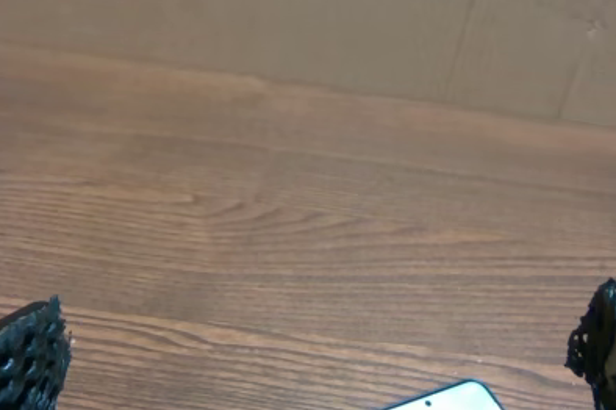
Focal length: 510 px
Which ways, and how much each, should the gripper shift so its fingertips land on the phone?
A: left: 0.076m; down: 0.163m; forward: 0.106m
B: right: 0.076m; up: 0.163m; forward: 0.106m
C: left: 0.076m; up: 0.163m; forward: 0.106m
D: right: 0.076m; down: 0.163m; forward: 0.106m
D: right: 0.076m; down: 0.163m; forward: 0.106m
